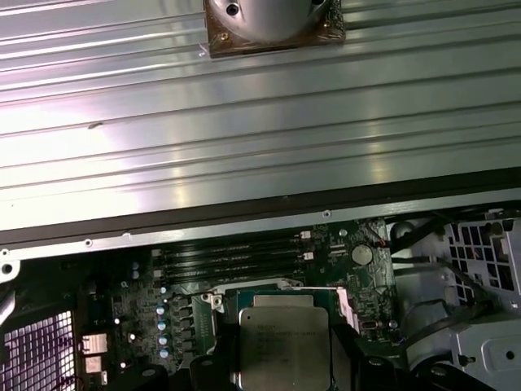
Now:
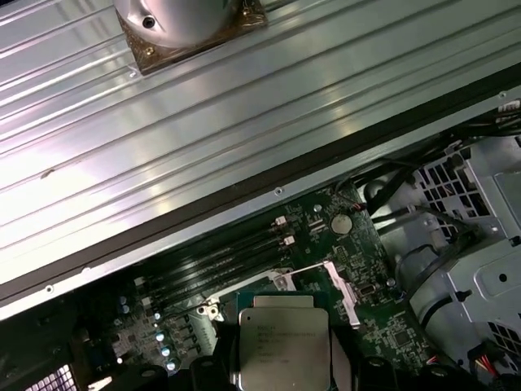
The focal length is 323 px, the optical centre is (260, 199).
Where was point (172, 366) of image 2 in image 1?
[163, 341]
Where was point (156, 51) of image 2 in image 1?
[230, 38]
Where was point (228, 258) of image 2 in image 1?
[244, 255]
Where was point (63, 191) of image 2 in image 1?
[106, 146]
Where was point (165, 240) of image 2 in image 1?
[209, 229]
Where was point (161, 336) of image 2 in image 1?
[161, 310]
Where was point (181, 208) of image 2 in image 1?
[233, 203]
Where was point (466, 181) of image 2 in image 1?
[498, 250]
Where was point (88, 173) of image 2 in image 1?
[134, 135]
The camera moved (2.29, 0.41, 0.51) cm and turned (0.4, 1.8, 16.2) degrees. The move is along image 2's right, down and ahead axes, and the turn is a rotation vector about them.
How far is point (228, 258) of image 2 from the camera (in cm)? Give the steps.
Same point in image 1: (244, 255)
Lens distortion: small
With the camera's turn undone = (244, 255) rotated by (-0.4, -1.8, -16.2) degrees = (251, 261)
Parallax in x = 251 - 228 = 23 px
Pixels from centre = 251 - 260 = -9 px
Depth = (focal length * move right - pixels from centre * move ahead) / parallax = (323 * 2.29 - (-9) * 0.51) / 23 = (739.67 - (-4.59)) / 23 = 744.26 / 23 = 32.4 cm
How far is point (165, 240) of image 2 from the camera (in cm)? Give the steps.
Same point in image 1: (209, 229)
Lens distortion: small
With the camera's turn undone = (209, 229) rotated by (-0.4, -1.8, -16.2) degrees = (209, 246)
Parallax in x = 209 - 165 = 44 px
Pixels from centre = 209 - 260 = -51 px
Depth = (focal length * move right - pixels from centre * move ahead) / parallax = (323 * 2.29 - (-51) * 0.51) / 44 = (739.67 - (-26.01)) / 44 = 765.68 / 44 = 17.4 cm
